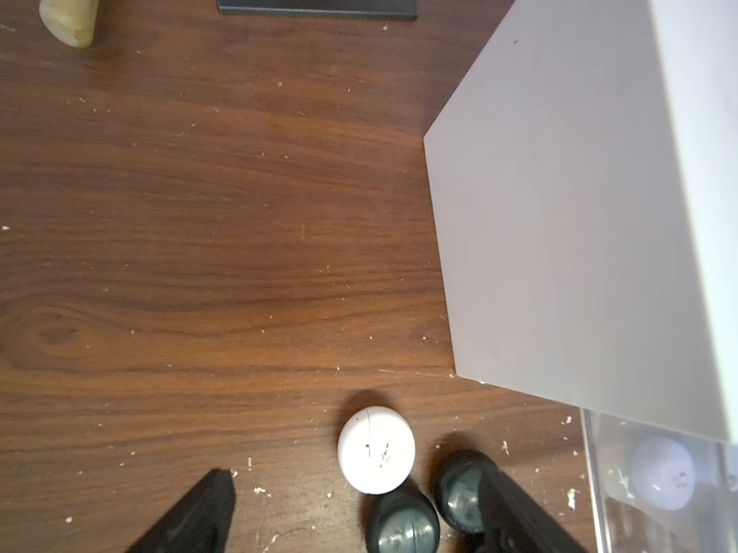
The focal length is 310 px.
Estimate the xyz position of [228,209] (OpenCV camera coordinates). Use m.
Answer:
(-0.092, -0.040, 0.199)

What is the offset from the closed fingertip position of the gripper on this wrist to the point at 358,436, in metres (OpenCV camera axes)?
(-0.002, 0.035, 0.091)

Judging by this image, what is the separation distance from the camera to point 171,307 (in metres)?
0.183

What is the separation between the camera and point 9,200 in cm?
16.9

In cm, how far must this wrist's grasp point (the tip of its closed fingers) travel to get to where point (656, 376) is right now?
10.0

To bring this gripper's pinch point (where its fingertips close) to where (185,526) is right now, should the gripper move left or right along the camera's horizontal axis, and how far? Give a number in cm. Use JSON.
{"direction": "left", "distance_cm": 3.6}

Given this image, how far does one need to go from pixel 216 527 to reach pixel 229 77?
235mm

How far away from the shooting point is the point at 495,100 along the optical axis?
0.535ft

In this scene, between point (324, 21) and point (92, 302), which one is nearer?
point (92, 302)

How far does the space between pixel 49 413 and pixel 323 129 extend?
0.232 m

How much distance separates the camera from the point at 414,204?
0.233 metres

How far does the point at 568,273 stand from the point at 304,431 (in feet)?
0.549

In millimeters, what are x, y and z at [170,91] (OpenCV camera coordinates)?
(-128, -111, 199)

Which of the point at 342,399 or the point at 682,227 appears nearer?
the point at 682,227

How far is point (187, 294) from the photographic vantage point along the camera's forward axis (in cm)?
18.6

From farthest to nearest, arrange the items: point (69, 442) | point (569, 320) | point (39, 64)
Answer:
point (39, 64) > point (69, 442) > point (569, 320)

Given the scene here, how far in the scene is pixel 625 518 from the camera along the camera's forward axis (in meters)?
0.248

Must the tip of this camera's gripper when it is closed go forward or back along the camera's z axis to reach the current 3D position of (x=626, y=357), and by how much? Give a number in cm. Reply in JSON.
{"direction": "forward", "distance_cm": 1.8}

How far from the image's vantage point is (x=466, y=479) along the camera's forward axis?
7.73 inches

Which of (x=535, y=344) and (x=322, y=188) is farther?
(x=322, y=188)

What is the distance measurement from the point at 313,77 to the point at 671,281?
0.225m

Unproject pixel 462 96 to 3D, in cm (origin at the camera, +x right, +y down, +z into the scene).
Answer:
(5.3, -9.7, 18.8)

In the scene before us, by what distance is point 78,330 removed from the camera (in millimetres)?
169

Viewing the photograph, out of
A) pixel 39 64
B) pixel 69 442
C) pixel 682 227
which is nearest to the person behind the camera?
pixel 682 227

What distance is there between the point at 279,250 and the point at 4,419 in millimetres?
174

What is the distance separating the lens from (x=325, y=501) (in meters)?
0.192

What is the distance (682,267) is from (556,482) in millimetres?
214
